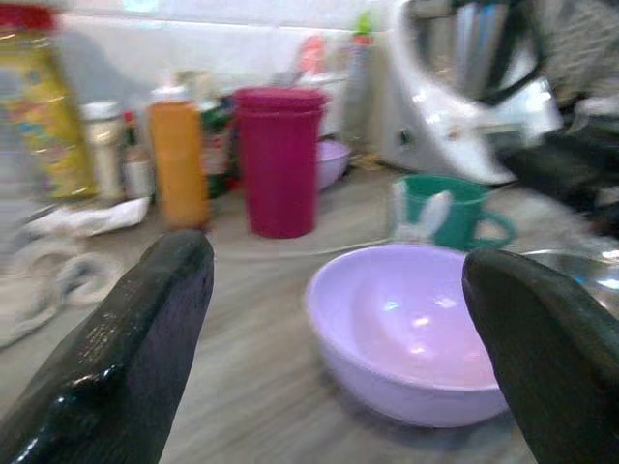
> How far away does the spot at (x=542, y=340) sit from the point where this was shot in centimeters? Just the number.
7.1
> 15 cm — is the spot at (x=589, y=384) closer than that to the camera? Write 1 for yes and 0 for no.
1
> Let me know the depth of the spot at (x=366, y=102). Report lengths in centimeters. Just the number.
77.3
